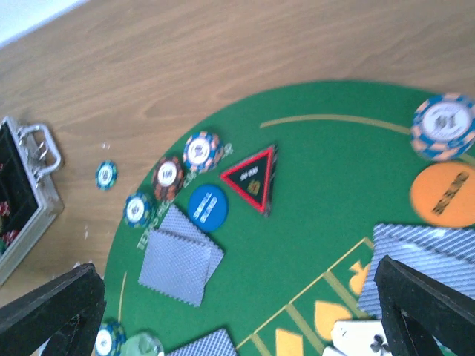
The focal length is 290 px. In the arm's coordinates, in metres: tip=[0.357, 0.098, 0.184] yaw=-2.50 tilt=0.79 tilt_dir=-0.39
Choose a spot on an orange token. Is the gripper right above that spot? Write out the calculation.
Orange token: at (442, 189)
Spot straight below the gripper: (333, 252)
Offset right in the picture ≈ 0.083 m
Offset up in the picture ≈ 0.046 m
Picture right, in the arm's axes = (cos(yaw), sin(yaw)) = (cos(-2.50), sin(-2.50)) = (-0.801, -0.598)
Picture up, in the arm's axes = (-sin(yaw), cos(yaw)) = (0.598, -0.801)
Move = offset right × picture right + offset up × picture up = 0.083 × (-0.801, -0.598) + 0.046 × (0.598, -0.801) = (-0.039, -0.086) m
Target = tip + move = (0.357, 0.098) + (-0.039, -0.086) = (0.318, 0.012) m
Length of the move = √((-0.039)² + (-0.086)²) = 0.094 m
Lined up (within 0.02 m)? 0.094 ≥ 0.02, so no
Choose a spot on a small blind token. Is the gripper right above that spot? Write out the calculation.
Small blind token: at (208, 202)
Spot straight below the gripper: (333, 252)
Offset right in the picture ≈ -0.121 m
Offset up in the picture ≈ 0.050 m
Picture right, in the arm's axes = (cos(yaw), sin(yaw)) = (cos(-2.50), sin(-2.50)) = (-0.801, -0.598)
Picture up, in the arm's axes = (-sin(yaw), cos(yaw)) = (0.598, -0.801)
Move = offset right × picture right + offset up × picture up = -0.121 × (-0.801, -0.598) + 0.050 × (0.598, -0.801) = (0.127, 0.032) m
Target = tip + move = (0.357, 0.098) + (0.127, 0.032) = (0.484, 0.130) m
Length of the move = √(0.127² + 0.032²) = 0.131 m
Lined up (within 0.02 m)? 0.131 ≥ 0.02, so no
